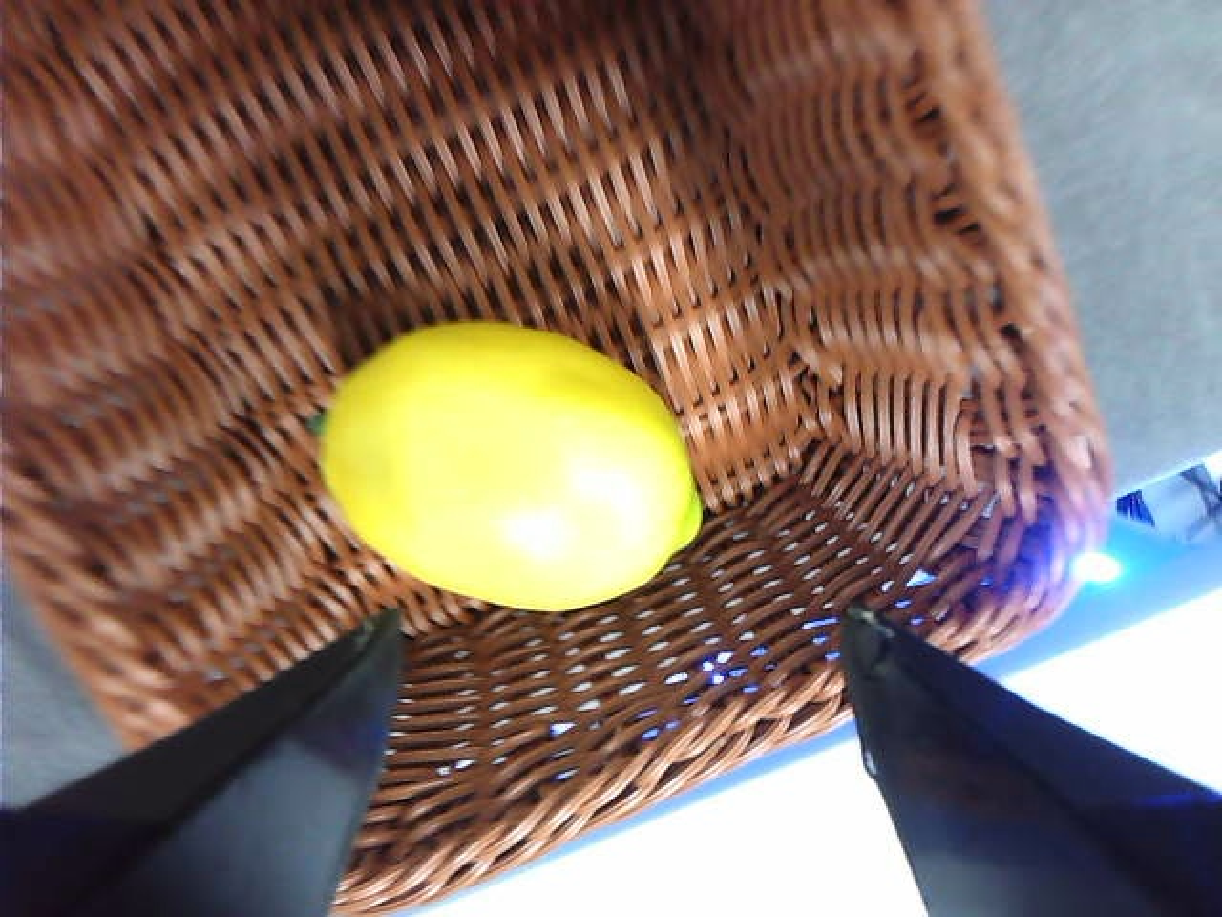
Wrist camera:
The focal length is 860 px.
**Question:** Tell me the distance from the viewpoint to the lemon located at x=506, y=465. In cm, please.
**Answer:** 16.5 centimetres.

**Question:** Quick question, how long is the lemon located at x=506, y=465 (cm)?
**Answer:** 8.2 centimetres.

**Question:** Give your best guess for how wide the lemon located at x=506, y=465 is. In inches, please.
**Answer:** 2.2 inches.

